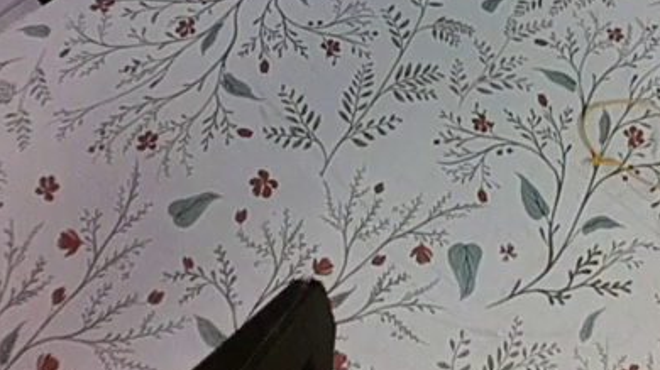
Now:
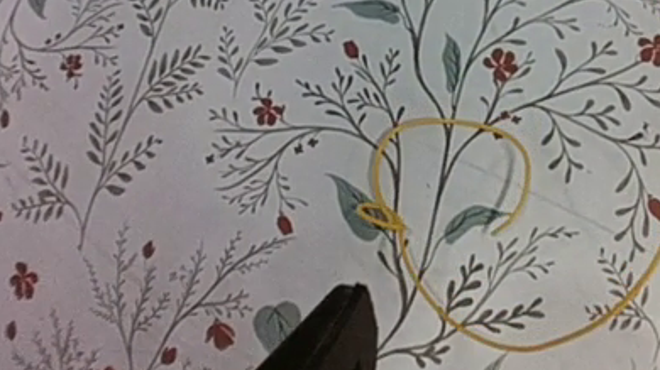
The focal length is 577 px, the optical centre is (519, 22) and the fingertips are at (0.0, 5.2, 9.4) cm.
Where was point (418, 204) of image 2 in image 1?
[570, 206]
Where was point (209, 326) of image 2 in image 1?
[414, 247]
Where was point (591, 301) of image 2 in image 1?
out of view
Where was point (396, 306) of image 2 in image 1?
[544, 263]
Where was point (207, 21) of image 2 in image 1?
[444, 51]
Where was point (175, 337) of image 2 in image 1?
[387, 248]
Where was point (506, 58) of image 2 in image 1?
[638, 133]
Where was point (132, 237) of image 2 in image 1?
[368, 177]
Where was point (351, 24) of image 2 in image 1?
[544, 83]
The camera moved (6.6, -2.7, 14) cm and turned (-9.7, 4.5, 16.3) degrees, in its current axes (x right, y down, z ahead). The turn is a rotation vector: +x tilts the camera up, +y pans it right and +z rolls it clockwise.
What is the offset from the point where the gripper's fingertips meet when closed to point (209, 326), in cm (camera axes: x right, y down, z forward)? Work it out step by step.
In image 1: (414, 247)
Lens distortion: too large to triangulate
Depth by eye ≈ 17.8 cm
Right of the camera ≈ -11.9 cm
Down from the camera ≈ 11.7 cm
From the fingertips = (right, down, depth) - fingertips = (-11.9, 11.7, 17.8) - (0.0, 5.2, 9.4) = (-11.9, 6.5, 8.4) cm
Would the fingertips close on that exact spot? no
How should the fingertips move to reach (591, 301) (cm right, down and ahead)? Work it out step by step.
In image 1: out of view, so can't triangulate
Depth by eye ≈ 20.5 cm
Right of the camera ≈ 2.8 cm
Down from the camera ≈ 10.8 cm
From the fingertips = (right, down, depth) - fingertips = (2.8, 10.8, 20.5) - (0.0, 5.2, 9.4) = (2.8, 5.6, 11.1) cm
Would the fingertips close on that exact spot? no
